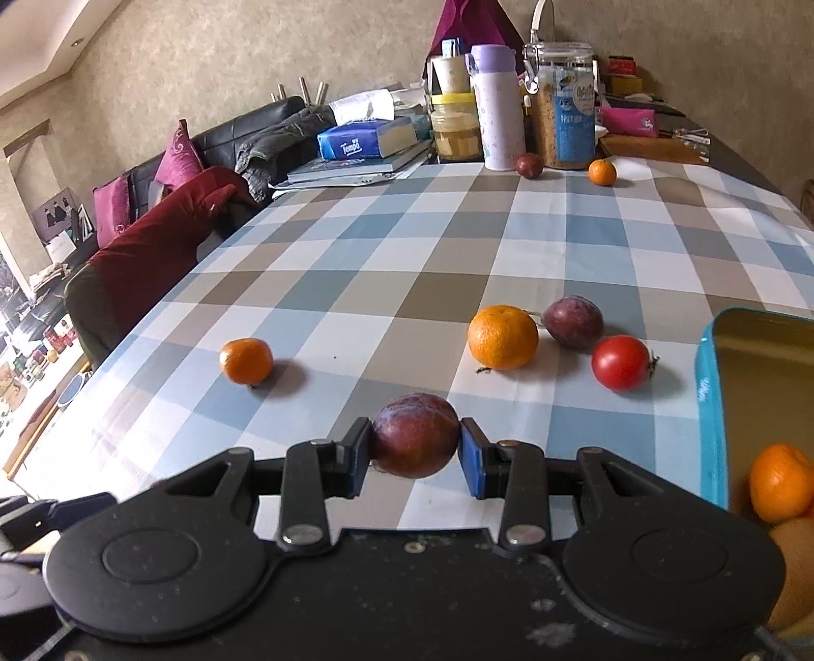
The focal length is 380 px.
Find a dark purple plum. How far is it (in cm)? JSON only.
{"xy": [414, 434], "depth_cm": 12.4}
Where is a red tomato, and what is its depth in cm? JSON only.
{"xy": [620, 363], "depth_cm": 19.2}
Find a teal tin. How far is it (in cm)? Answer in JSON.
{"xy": [712, 407], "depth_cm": 15.2}
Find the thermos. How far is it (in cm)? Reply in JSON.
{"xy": [498, 107], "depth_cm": 45.3}
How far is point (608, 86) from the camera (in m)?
1.100
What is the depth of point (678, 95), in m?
1.047
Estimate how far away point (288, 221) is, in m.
0.519
